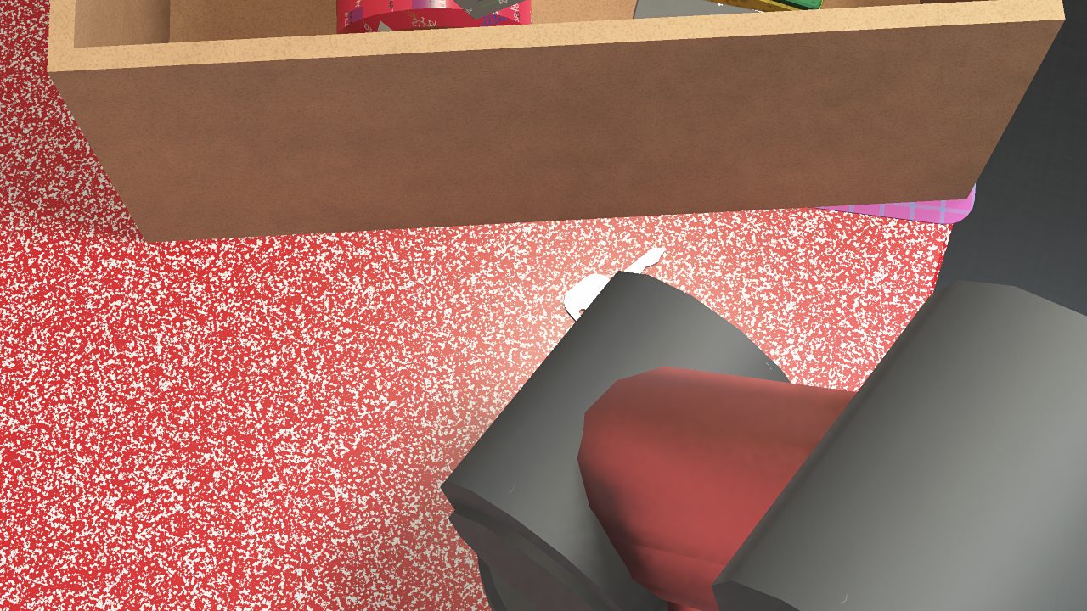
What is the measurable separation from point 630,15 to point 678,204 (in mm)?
105

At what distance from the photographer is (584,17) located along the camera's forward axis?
85.6 cm

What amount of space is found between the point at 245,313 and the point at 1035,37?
36.4 cm

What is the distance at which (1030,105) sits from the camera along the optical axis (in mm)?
1741

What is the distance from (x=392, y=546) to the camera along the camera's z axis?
2.536 ft

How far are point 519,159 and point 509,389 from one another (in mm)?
107

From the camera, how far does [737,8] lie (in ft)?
2.530

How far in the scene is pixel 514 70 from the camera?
2.232 ft

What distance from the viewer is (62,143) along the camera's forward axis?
839 millimetres

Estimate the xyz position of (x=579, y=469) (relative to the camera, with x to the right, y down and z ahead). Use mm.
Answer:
(12, 56, 601)

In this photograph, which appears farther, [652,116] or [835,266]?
[835,266]

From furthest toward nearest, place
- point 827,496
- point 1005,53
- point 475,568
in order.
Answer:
point 475,568 → point 1005,53 → point 827,496

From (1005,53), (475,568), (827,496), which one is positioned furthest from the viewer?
(475,568)

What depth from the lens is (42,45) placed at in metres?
0.857

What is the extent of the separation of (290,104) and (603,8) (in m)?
0.215

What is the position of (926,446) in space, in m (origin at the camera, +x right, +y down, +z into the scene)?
(0.092, 0.034, 0.430)

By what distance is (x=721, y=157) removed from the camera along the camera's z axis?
76.6 centimetres

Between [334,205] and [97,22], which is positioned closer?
[97,22]

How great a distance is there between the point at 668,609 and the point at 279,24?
0.375 metres

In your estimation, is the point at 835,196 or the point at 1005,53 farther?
the point at 835,196

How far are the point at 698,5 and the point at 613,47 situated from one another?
11.8cm

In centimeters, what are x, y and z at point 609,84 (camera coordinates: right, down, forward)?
(2.6, -8.6, 69.5)

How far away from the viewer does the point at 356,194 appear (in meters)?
0.783
